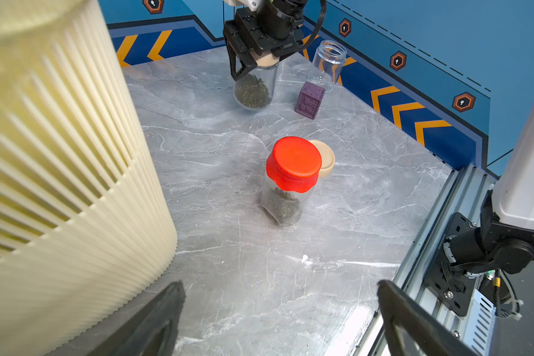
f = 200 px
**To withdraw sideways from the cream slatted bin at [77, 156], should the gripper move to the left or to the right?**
right

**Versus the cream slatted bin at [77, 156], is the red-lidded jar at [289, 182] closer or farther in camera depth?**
farther

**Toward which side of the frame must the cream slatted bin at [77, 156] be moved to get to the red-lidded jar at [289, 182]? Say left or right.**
right

